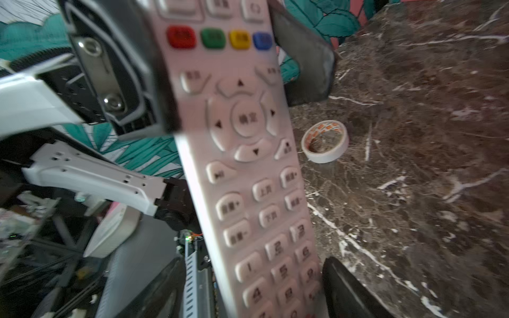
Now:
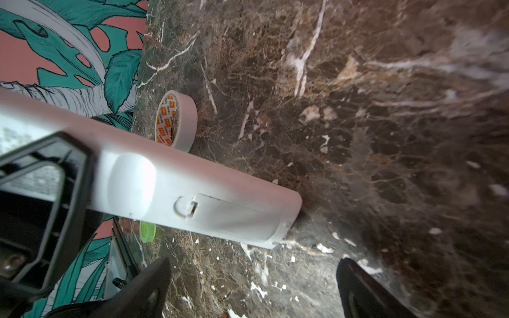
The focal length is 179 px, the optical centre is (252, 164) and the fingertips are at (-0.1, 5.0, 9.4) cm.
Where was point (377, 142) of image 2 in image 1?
[488, 261]
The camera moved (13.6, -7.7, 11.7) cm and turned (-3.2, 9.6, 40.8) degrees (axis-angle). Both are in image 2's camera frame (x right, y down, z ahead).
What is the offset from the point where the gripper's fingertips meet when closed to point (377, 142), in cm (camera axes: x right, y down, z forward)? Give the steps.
In image 1: (488, 261)
Lens distortion: small, but non-square pixels can throw off triangulation
Estimated depth ≈ 10.9 cm
Right of the camera = (x − centre x) × depth ÷ focal length = (377 − 252) × 10.9 ÷ 179 = 7.6 cm
Down from the camera = (y − centre y) × depth ÷ focal length = (142 − 164) × 10.9 ÷ 179 = -1.3 cm
From the fingertips = (right, down, depth) − fingertips = (7.6, -1.3, 10.9) − (-0.1, 5.0, 9.4) = (7.7, -6.3, 1.5) cm
Between the fingers? no
